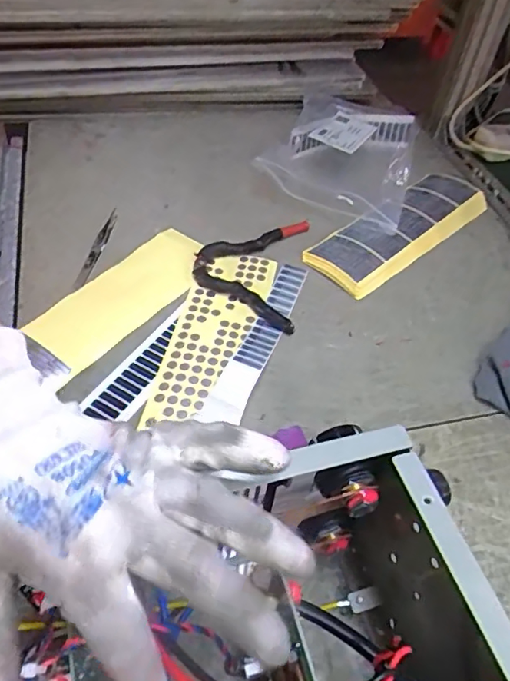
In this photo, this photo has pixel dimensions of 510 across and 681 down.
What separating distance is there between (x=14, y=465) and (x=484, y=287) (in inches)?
22.73

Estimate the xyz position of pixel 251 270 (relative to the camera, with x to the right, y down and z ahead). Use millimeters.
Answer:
(-4, -80, 614)

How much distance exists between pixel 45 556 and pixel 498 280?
614 mm

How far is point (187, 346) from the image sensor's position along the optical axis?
1.709ft

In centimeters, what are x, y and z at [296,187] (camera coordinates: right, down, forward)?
(5.2, -19.2, 66.5)

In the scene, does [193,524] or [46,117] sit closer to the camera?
[193,524]

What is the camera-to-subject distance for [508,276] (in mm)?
660

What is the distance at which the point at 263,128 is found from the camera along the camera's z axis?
873mm

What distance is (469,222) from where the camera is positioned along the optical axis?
28.30 inches

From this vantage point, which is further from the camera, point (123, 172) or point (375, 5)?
point (375, 5)

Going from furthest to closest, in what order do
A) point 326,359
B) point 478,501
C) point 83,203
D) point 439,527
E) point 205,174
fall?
point 205,174 → point 83,203 → point 326,359 → point 478,501 → point 439,527

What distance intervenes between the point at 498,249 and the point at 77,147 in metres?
0.592

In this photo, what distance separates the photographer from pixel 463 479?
45.2cm

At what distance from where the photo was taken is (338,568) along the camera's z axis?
390mm

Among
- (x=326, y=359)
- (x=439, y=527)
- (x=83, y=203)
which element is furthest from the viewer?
(x=83, y=203)

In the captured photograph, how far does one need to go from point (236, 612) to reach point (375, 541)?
0.695 ft

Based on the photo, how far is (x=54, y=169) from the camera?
71.7cm

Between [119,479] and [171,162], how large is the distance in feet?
2.176

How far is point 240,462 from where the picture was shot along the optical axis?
0.245 metres

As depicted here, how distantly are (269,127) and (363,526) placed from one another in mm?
699

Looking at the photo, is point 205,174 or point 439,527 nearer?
point 439,527

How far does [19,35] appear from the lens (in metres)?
0.708

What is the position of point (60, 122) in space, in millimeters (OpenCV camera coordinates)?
(-285, -319, 776)
